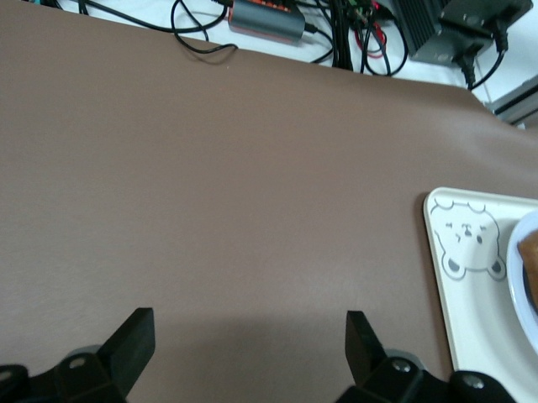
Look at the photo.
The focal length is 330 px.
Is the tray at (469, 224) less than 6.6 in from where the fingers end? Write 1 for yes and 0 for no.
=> 0
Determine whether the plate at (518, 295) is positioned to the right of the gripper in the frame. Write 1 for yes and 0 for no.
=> 1
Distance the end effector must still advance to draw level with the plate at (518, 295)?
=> About 18.3 cm.
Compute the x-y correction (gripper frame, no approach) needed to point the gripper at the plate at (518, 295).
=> Right by 27.8 cm / down by 5.3 cm.
